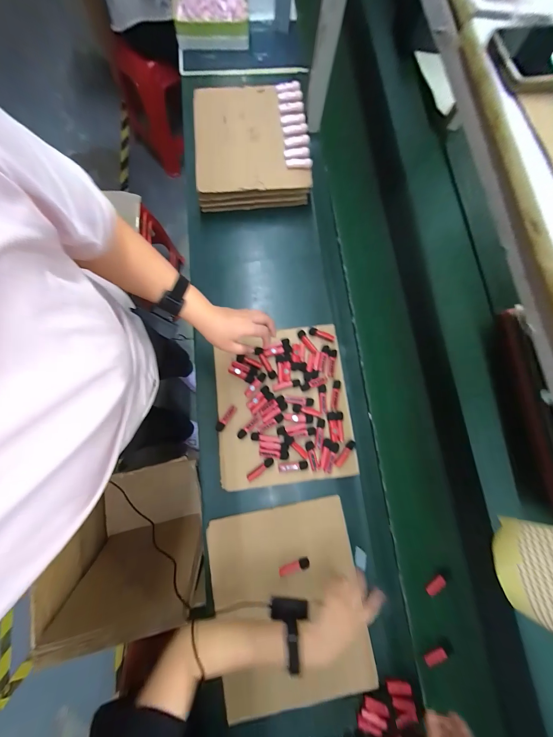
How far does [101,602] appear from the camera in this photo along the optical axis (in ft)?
2.07

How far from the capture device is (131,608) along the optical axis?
0.60 m

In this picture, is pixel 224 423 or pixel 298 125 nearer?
pixel 224 423

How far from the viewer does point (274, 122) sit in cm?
71.5

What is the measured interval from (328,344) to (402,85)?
3.382 feet

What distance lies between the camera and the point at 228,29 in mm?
826

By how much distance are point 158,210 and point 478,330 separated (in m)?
1.70

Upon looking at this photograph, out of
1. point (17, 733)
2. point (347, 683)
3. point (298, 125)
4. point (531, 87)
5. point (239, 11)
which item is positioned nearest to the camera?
point (531, 87)

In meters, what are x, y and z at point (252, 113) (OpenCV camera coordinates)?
(-0.064, -0.685, 0.716)

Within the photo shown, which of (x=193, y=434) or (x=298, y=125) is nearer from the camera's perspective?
(x=298, y=125)

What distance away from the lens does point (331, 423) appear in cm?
59.4

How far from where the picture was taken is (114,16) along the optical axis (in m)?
1.11

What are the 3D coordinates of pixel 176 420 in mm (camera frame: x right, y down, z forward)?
(-417, 217, 1111)

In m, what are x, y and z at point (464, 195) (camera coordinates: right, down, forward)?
(0.607, -0.560, 0.862)

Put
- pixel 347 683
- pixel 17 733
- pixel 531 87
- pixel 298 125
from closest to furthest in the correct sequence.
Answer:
1. pixel 531 87
2. pixel 347 683
3. pixel 298 125
4. pixel 17 733

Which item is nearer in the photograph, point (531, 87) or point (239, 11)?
point (531, 87)

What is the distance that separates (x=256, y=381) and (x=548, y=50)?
23.68 inches

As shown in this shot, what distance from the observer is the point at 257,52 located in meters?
0.84

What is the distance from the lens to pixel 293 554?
56.1cm

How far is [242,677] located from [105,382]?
0.69 meters

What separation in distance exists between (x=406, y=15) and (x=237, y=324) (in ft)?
3.56

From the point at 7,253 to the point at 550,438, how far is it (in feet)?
3.15

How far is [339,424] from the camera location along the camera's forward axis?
1.955 ft
